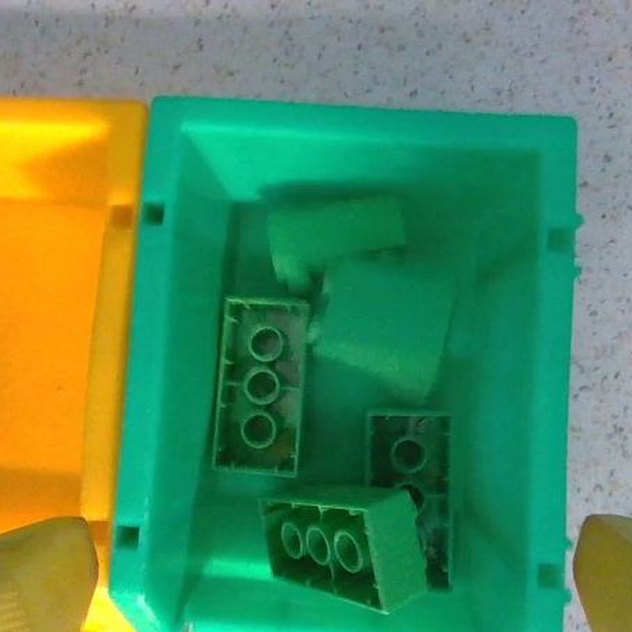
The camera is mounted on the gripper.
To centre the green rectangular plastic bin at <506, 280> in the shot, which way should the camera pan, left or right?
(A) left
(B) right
B
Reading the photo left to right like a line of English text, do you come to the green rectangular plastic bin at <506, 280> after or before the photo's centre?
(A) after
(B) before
A
